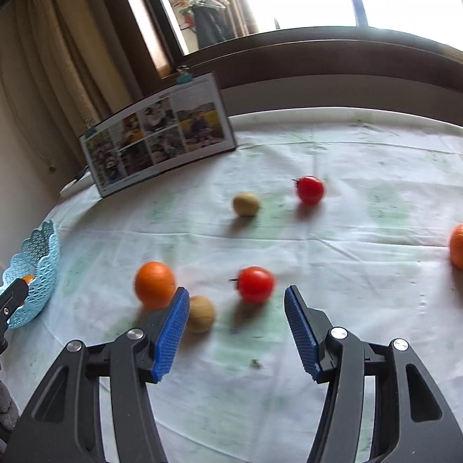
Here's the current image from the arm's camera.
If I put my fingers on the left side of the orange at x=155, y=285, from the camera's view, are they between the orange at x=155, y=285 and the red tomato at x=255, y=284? no
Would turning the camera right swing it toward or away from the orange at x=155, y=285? away from
